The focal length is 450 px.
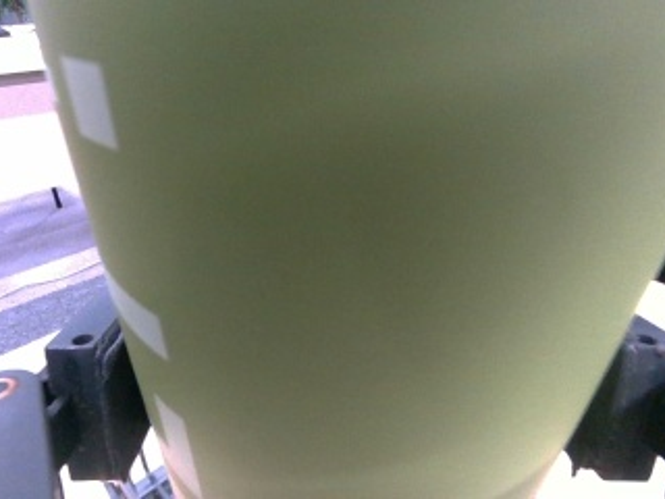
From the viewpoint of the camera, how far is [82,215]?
1.984m

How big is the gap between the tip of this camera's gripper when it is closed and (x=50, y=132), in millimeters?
1518

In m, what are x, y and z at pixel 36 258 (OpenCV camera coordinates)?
(-1.152, 0.037, 1.669)

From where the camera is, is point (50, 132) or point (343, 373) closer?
point (343, 373)

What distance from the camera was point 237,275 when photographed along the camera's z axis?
4.3 centimetres

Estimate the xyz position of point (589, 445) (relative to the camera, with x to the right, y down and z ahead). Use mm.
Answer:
(42, 32, 77)

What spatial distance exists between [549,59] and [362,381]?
0.034 metres

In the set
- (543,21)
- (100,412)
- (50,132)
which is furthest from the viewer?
(50,132)

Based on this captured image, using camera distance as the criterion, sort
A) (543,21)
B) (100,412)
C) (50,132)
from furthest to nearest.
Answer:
1. (50,132)
2. (100,412)
3. (543,21)

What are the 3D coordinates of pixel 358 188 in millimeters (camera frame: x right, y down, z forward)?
(2, -5, 38)

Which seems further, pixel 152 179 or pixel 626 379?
pixel 626 379

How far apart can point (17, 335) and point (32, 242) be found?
59.7 centimetres

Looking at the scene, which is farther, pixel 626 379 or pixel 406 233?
pixel 626 379

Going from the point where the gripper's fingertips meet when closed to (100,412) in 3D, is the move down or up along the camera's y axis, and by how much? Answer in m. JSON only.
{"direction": "down", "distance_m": 0.018}

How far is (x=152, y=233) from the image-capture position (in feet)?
0.144

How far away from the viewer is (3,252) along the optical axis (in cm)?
169.0

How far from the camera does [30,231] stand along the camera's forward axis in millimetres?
1831

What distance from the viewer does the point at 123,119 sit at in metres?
0.039

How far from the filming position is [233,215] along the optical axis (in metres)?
0.040

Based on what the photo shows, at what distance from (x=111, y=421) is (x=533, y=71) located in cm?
7.3

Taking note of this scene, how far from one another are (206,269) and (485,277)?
0.087ft

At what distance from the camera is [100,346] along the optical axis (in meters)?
0.066

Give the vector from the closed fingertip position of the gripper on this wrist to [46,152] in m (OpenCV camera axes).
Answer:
(-0.881, -0.305, 1.210)

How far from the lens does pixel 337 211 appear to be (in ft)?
0.127

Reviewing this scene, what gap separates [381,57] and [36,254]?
2.025m

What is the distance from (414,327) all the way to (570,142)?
0.070 feet

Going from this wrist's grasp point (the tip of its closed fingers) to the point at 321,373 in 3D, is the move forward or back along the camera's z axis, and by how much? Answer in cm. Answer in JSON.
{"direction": "back", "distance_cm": 6.6}
